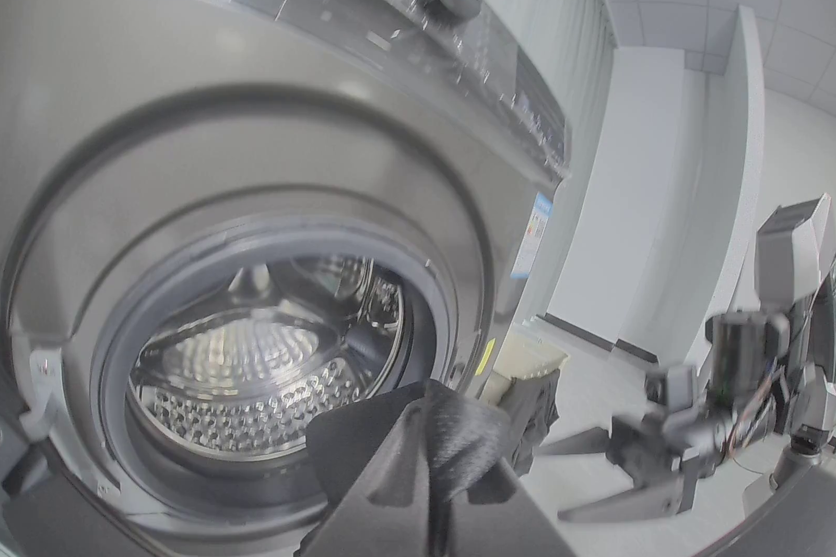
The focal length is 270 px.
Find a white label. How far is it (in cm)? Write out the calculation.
Pixel: (541, 210)
Endpoints: (519, 278), (546, 198)
Apparent size = √((546 − 519)² + (278 − 198)²) = 84 px
True size ≈ 11.6 cm
Depth = focal length × true size / apparent size = 270 × 11.6 / 84 = 37.3 cm
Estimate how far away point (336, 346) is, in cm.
56.3
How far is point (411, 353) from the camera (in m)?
0.336
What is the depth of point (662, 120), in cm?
169.2
